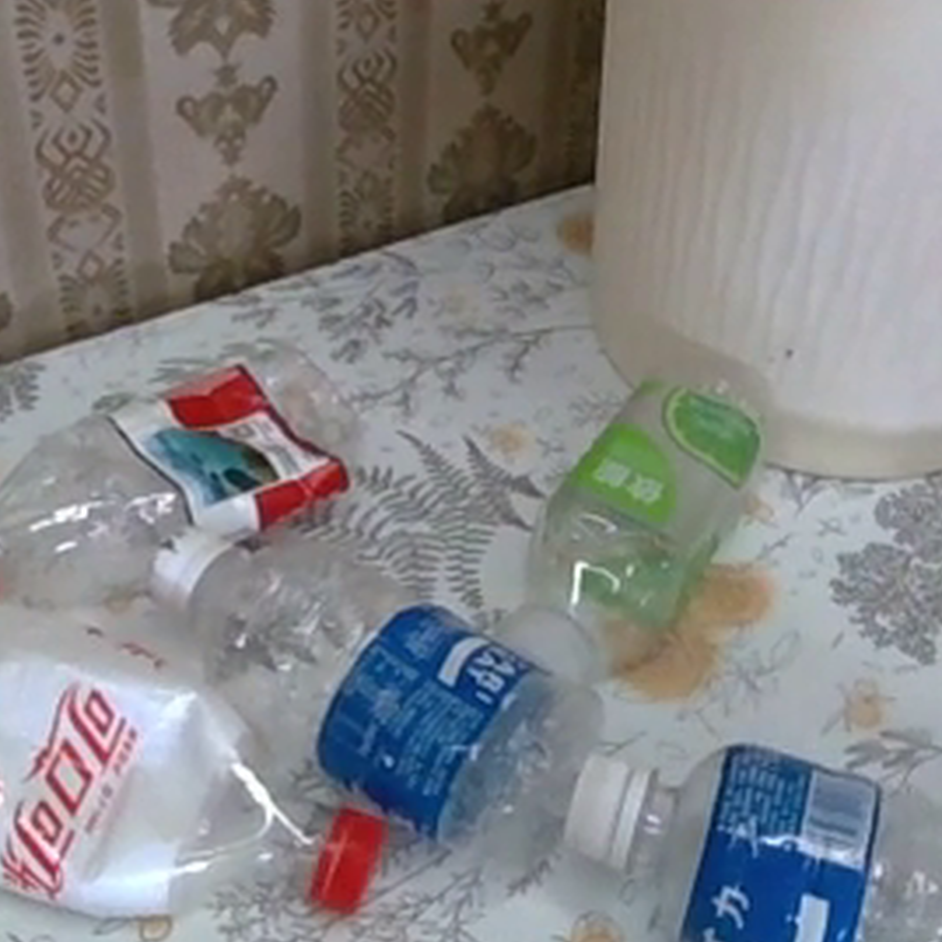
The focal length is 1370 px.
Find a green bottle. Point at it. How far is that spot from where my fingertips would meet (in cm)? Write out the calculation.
Where the fingertips would meet: pixel (574, 785), depth ≈ 9.4 cm
Green bottle: pixel (642, 495), depth ≈ 49.6 cm
Forward = object depth − fingertip depth = 49.6 − 9.4 = 40.2 cm
Right of the fingertips ≈ 3.3 cm
Down from the fingertips ≈ 4.2 cm
Total distance = √(forward² + right² + down²) = √(40.2² + 3.3² + 4.2²) = 40.6 cm
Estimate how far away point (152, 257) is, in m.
0.63
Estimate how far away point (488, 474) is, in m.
0.57
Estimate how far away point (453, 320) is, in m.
0.66
